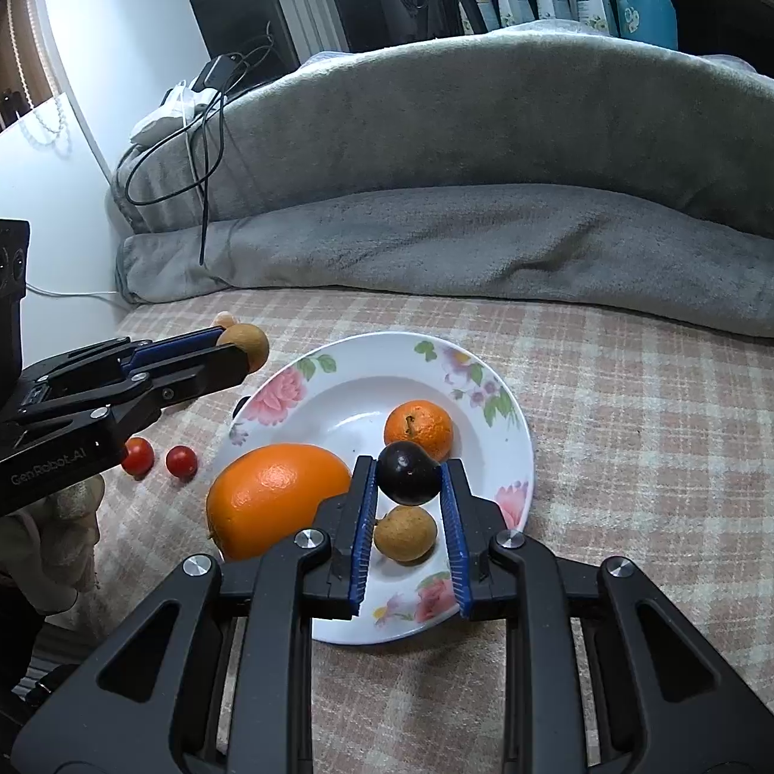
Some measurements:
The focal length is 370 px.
Operator: After a left-right flip of the image, is the big orange located at x=278, y=498 to the right or left of the dark plum?
Robot: right
Operator: If a scanner moves across this frame right to left, which of the big orange located at x=278, y=498 or the dark plum gets scanned earlier?
Robot: the dark plum
Operator: Where should a robot be, right or left of the checked bed cover located at x=640, y=447, to pull it away from the side edge of the picture it's nearest?
Robot: left
